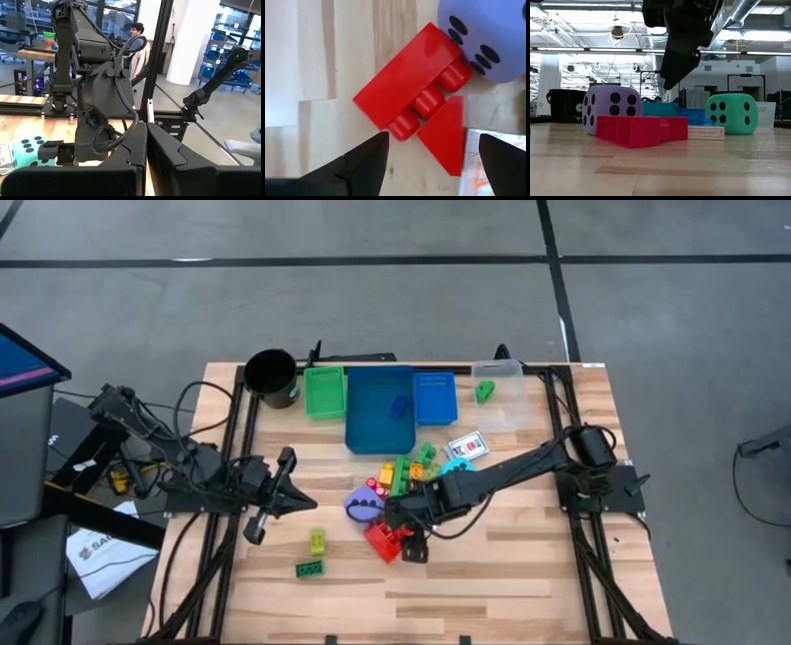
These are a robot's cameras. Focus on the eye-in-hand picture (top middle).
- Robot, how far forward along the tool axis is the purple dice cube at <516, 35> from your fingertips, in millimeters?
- 19 millimeters
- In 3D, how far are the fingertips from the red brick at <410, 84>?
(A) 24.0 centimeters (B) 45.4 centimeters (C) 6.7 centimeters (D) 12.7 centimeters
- (C)
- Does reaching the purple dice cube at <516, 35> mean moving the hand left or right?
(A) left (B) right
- (B)
